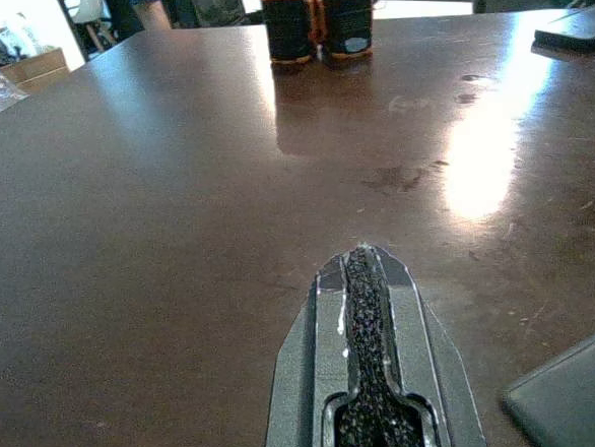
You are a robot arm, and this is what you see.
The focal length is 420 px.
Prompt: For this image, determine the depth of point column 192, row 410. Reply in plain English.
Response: Roughly 181 mm.

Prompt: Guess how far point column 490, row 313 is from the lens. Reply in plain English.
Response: 201 mm, roughly.

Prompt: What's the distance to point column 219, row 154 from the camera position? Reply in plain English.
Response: Looks like 360 mm.

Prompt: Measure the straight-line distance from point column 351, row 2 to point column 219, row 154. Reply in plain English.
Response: Somewhere around 263 mm.

